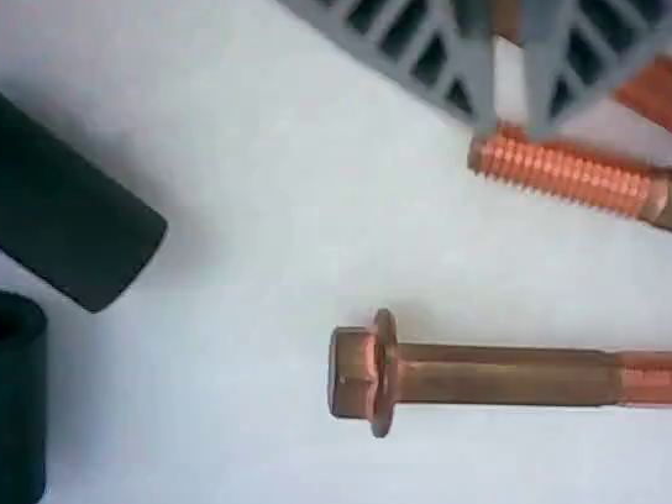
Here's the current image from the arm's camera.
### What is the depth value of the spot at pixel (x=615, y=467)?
~167 millimeters.

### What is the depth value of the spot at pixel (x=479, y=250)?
~193 millimeters.

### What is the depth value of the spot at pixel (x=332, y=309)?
~183 millimeters.

